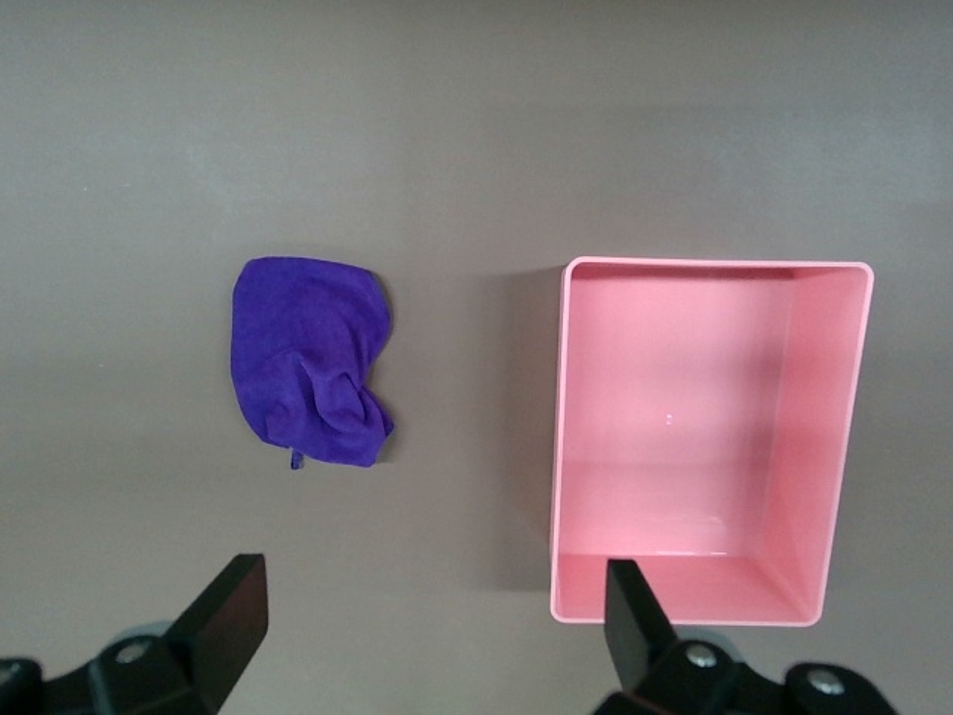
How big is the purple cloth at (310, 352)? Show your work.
Real size ≈ 18.9 cm
Opposite edges: (309, 260), (313, 458)
Apparent size = √((313 − 309)² + (458 − 260)²) = 198 px
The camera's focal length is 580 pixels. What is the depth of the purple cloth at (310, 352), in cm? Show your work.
Depth = focal length × real size ÷ apparent size = 580 × 18.9 ÷ 198 = 55.4 cm
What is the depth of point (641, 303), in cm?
55.1
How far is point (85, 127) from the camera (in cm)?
52.8
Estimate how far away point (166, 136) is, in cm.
52.8
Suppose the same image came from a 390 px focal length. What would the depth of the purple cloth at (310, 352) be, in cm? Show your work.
Depth = focal length × real size ÷ apparent size = 390 × 18.9 ÷ 198 = 37.2 cm
